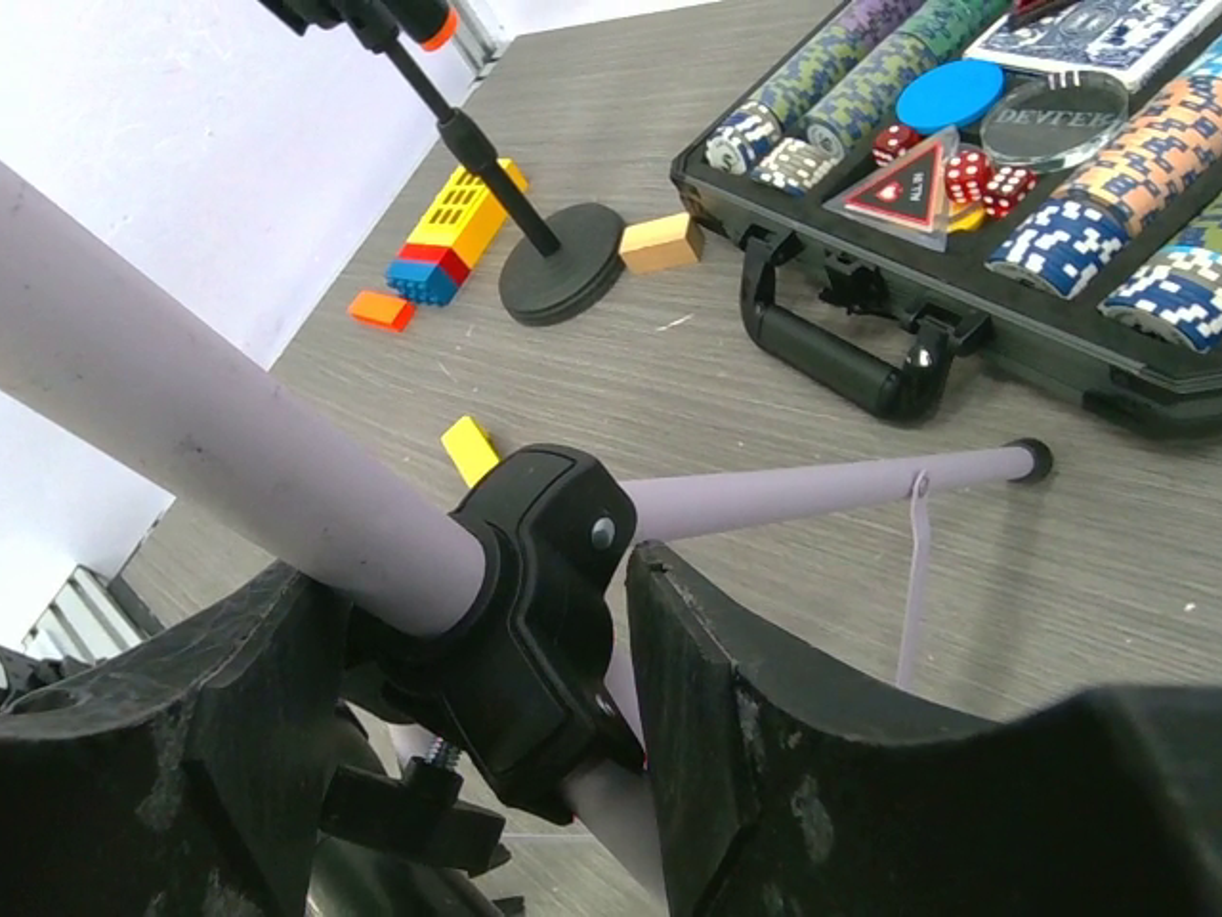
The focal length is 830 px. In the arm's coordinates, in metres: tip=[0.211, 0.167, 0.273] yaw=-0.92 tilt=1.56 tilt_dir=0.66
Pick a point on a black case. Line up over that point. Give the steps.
Black case: at (1173, 392)
Where the gripper would land: (489, 554)
Gap right in the picture ≈ 0.154 m
Gap up in the picture ≈ 0.126 m
Picture right, in the arm's axes = (cos(yaw), sin(yaw)) = (cos(-0.92), sin(-0.92)) = (0.606, -0.796)
Picture up, in the arm's axes = (-sin(yaw), cos(yaw)) = (0.796, 0.606)
Move = gap right * picture right + gap up * picture up = 0.154 * (0.606, -0.796) + 0.126 * (0.796, 0.606) = (0.194, -0.046) m
New position = tip + move = (0.211, 0.167) + (0.194, -0.046) = (0.405, 0.121) m
Length of the move = sqrt(0.194^2 + (-0.046)^2) = 0.199 m
Lined up before the move (within 0.02 m)? 0.199 >= 0.02, so no
